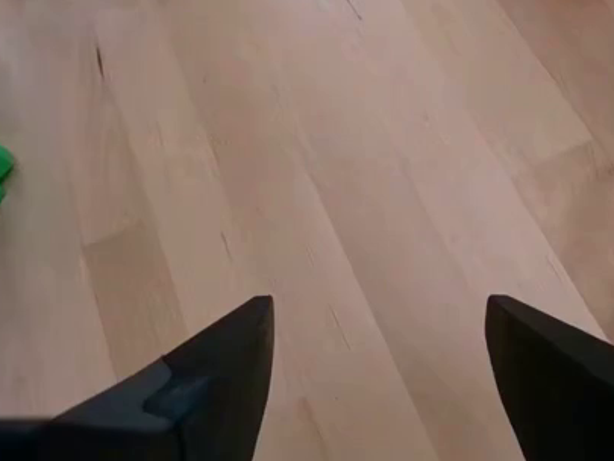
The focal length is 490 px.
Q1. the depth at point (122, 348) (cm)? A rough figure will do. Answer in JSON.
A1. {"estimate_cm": 28}

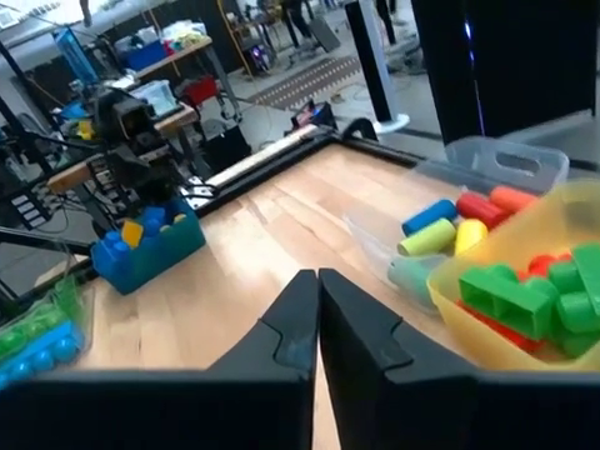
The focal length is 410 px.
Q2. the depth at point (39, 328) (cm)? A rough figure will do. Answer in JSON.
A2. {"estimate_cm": 59}

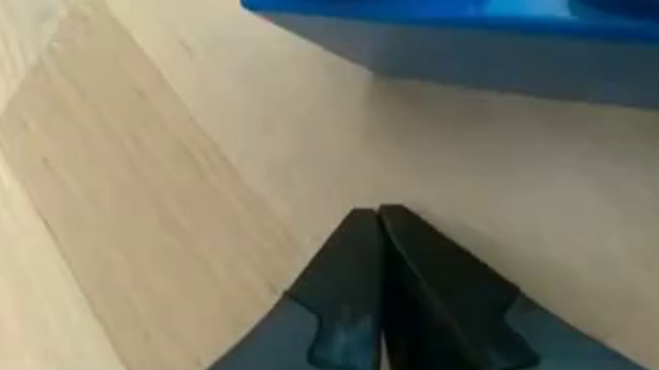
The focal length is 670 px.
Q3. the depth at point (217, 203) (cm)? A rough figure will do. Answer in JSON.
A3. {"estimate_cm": 12}

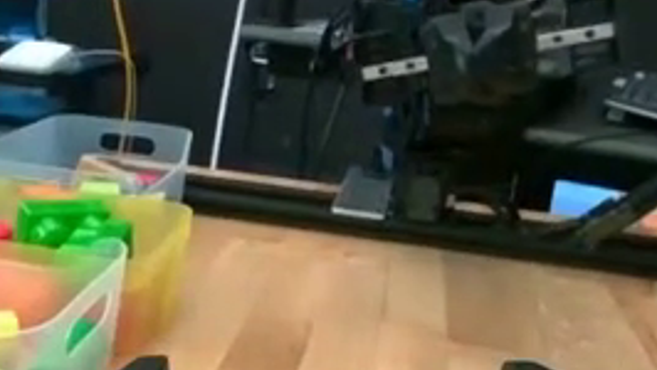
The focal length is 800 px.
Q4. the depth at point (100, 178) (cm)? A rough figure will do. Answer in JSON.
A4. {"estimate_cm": 68}

